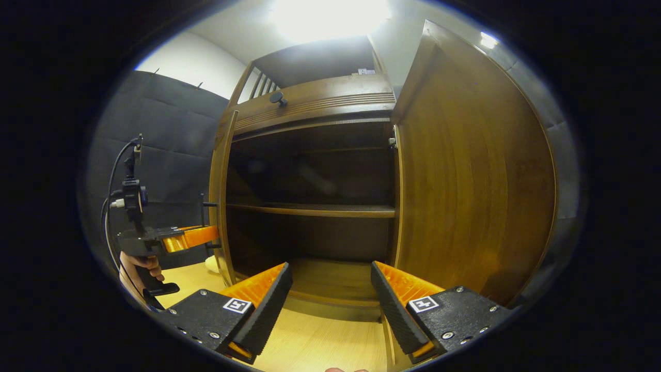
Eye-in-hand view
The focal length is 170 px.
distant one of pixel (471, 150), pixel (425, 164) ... Pixel (425, 164)
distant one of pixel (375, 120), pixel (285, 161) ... Pixel (285, 161)
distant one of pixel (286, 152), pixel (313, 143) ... Pixel (286, 152)
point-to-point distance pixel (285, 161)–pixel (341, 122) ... 452 millimetres
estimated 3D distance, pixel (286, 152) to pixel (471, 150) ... 635 millimetres
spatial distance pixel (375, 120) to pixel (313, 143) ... 250 millimetres
